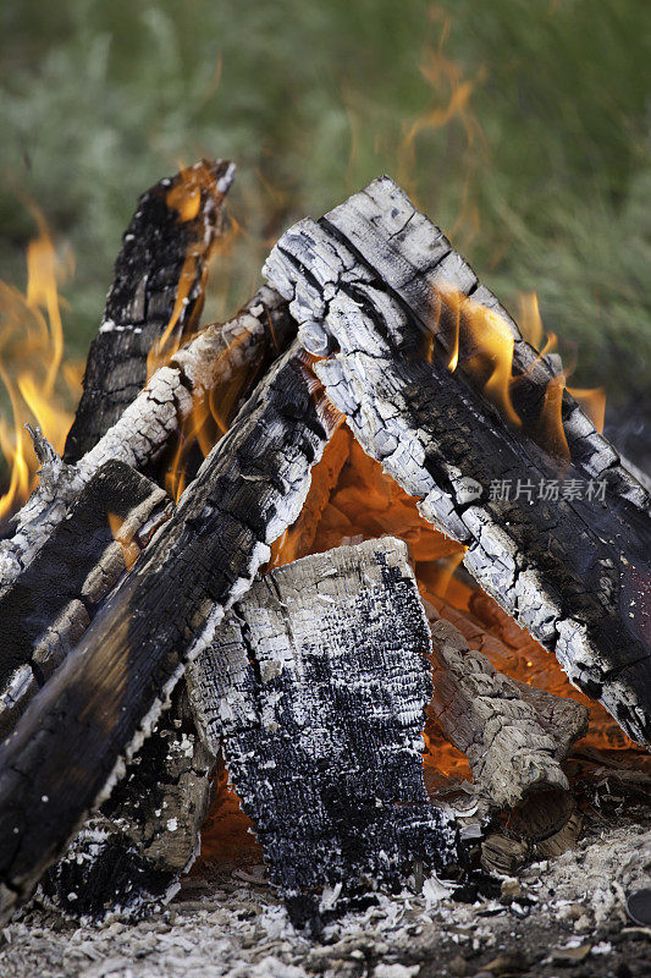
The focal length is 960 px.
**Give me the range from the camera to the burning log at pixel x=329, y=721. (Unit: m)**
Estimated at 0.604 meters.

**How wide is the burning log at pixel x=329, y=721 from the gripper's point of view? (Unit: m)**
Approximately 0.134 meters.

